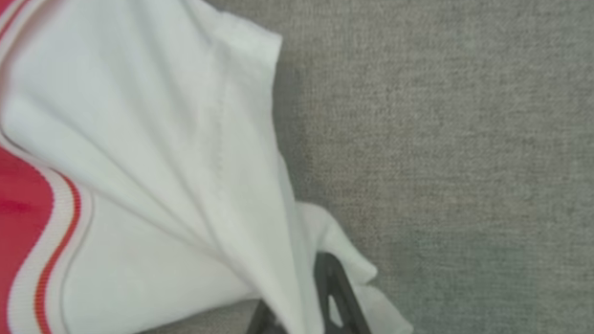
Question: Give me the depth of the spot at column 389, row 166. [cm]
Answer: 13.8 centimetres

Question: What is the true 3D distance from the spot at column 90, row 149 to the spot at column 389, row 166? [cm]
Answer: 8.1 centimetres

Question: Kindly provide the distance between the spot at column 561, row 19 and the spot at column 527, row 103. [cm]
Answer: 2.5 centimetres

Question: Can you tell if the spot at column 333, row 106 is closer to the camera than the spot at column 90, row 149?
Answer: Nope

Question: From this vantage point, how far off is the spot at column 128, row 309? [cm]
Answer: 12.4 centimetres

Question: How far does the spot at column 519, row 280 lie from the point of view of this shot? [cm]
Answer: 12.6 centimetres

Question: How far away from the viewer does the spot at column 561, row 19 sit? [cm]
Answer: 13.4 centimetres

